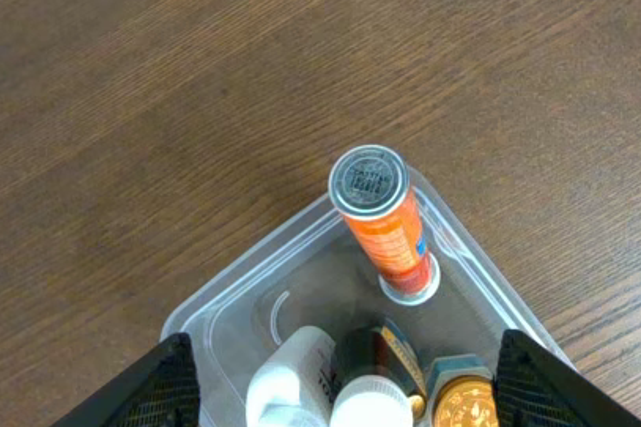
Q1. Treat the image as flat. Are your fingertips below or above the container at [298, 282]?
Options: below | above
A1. below

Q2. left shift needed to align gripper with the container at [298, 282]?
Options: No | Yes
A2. Yes

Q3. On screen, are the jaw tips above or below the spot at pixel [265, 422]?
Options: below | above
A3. above

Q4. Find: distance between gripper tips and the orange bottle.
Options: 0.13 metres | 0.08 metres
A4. 0.08 metres

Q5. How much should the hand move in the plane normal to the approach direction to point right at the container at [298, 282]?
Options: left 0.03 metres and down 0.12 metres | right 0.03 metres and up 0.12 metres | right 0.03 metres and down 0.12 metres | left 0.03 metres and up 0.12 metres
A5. left 0.03 metres and down 0.12 metres

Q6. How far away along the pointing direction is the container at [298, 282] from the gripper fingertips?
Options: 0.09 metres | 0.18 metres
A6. 0.18 metres

